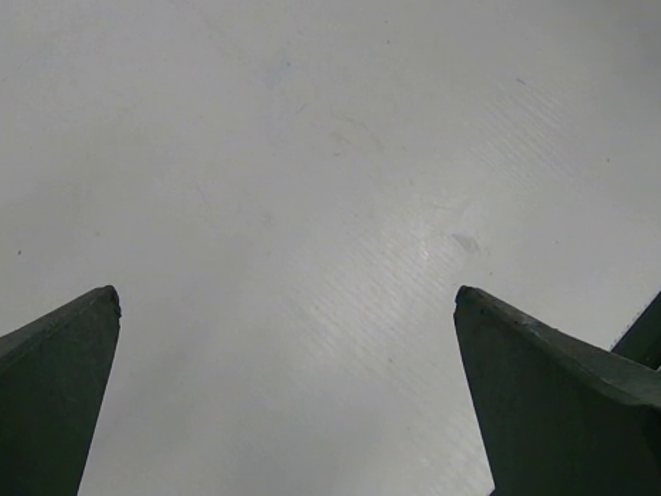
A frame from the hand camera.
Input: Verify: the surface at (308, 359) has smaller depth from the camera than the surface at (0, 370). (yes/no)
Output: no
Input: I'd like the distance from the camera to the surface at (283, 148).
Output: 402 mm
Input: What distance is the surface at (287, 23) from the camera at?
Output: 422 mm
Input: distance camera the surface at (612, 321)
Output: 392 mm
